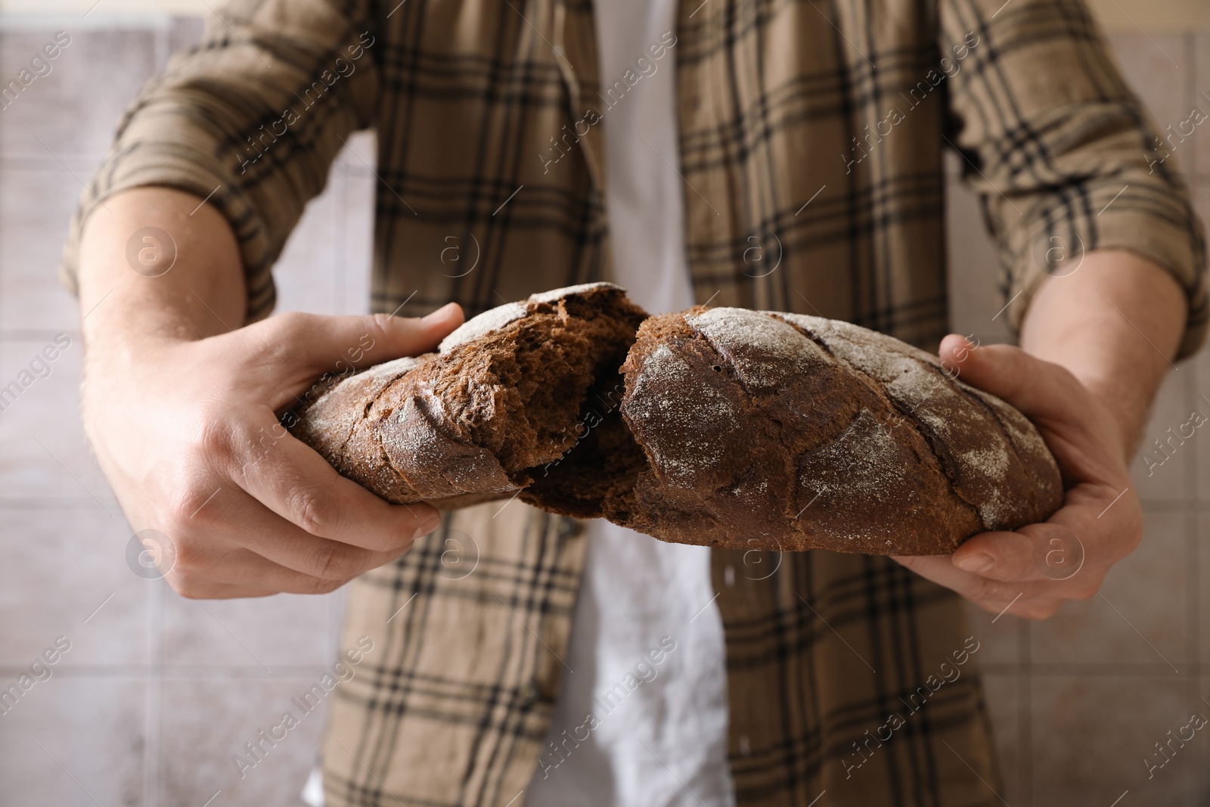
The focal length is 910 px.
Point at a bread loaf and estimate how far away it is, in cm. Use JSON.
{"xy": [695, 429], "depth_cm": 32.4}
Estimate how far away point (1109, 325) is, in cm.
47.1
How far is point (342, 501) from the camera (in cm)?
33.2
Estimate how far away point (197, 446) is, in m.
0.328
